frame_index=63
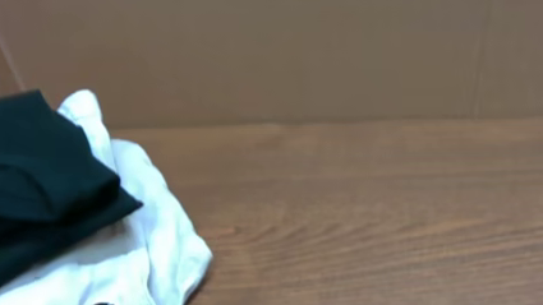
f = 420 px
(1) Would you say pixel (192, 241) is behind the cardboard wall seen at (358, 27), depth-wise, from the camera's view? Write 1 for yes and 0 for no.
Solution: 0
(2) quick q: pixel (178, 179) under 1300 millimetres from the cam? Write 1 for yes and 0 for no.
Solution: 1
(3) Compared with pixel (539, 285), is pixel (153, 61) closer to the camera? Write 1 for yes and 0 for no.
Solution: 0
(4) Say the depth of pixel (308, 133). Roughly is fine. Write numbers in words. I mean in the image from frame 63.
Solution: Five hundred eighty-eight millimetres
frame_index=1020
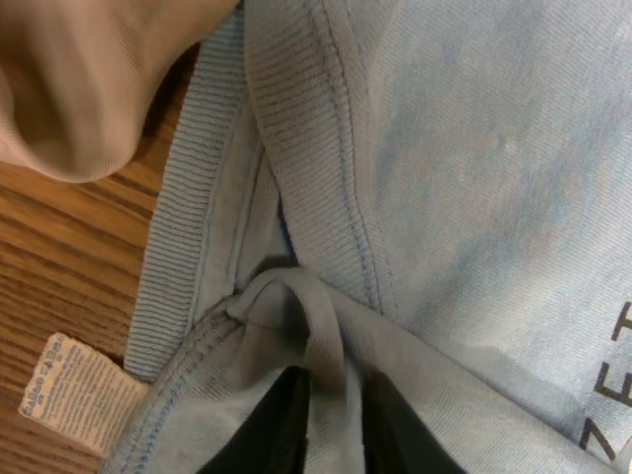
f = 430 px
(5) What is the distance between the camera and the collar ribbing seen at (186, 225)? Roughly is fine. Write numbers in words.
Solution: One hundred four millimetres
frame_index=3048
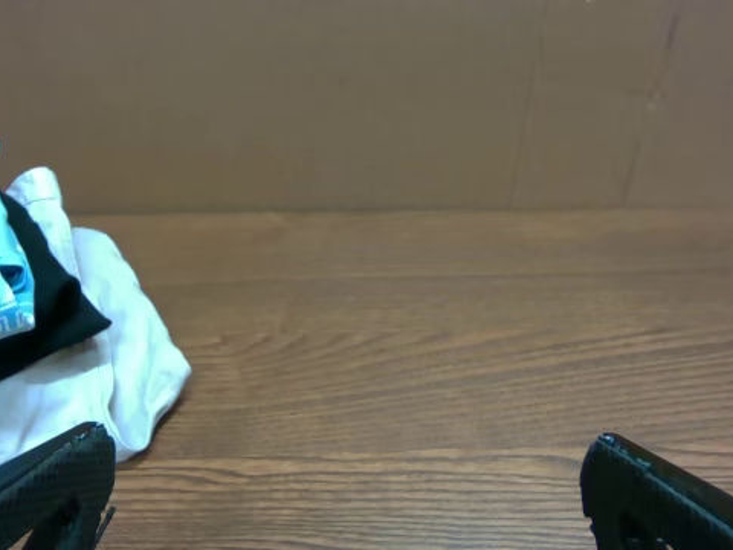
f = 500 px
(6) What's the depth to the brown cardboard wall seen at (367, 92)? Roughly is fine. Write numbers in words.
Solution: Five hundred fifty-three millimetres
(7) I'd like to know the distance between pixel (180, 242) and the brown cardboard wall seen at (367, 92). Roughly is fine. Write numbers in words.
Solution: Two hundred sixty-five millimetres
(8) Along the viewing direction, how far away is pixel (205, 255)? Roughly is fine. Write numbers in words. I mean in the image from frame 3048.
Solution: Five hundred fourteen millimetres
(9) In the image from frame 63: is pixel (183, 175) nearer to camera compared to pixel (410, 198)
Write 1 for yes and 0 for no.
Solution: 0
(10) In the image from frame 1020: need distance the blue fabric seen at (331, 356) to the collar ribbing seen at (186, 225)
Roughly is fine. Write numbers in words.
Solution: Forty-six millimetres
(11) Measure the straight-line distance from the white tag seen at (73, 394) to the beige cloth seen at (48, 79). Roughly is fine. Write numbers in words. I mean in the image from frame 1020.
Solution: Seventy-nine millimetres
